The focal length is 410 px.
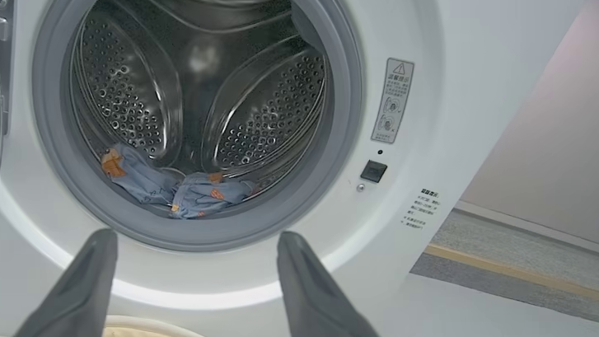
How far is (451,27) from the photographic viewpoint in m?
0.40

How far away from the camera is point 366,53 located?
1.344 ft

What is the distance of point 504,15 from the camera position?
1.317ft

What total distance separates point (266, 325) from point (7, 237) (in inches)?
13.59

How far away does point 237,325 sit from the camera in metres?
0.52

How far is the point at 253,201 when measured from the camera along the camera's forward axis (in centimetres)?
51.9

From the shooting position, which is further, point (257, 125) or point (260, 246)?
point (257, 125)

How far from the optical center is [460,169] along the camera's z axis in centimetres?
46.5

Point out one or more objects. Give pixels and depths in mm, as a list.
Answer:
- clothes (185, 189): 527 mm

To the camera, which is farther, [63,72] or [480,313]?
[480,313]

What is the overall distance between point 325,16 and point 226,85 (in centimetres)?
41.5

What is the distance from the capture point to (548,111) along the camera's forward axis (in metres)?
1.57

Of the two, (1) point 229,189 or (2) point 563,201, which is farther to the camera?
(2) point 563,201

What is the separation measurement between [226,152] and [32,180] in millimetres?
419

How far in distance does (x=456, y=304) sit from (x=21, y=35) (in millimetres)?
1207

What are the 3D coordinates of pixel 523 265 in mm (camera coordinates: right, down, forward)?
(708, 317, 1451)

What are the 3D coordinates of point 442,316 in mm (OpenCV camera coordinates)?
(365, 387, 1126)

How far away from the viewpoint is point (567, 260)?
1614 mm
